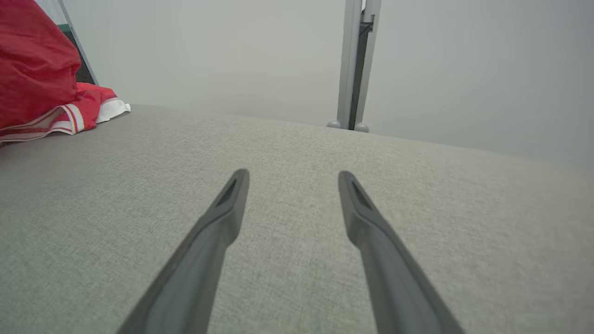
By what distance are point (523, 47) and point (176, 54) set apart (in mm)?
877

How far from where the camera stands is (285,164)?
259mm

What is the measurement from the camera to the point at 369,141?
317 mm

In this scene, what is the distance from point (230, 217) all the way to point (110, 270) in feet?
0.47

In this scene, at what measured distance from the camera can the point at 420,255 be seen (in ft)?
0.53

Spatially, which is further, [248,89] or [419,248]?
[248,89]

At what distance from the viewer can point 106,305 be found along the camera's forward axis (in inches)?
5.43

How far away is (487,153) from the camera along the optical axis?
291 millimetres

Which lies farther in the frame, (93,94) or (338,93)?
(338,93)

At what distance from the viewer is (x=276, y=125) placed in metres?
0.38

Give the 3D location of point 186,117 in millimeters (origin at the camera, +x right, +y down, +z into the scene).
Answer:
(-197, -84, 407)

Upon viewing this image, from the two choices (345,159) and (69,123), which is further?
(69,123)

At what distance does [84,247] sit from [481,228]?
319mm

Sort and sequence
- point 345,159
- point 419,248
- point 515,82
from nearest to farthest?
1. point 419,248
2. point 345,159
3. point 515,82

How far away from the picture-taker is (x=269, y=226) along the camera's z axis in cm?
18.4

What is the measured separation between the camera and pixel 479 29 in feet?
1.43

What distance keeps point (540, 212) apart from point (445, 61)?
1.344ft

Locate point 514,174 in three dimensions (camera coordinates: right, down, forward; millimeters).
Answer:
(246, 12, 245)

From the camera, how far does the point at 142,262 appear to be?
0.528 ft

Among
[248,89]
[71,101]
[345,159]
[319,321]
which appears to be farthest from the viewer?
[248,89]

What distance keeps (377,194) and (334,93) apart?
1.462 feet

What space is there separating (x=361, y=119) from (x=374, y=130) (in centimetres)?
4.9

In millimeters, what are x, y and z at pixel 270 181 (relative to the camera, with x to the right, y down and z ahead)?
(-26, 18, 233)
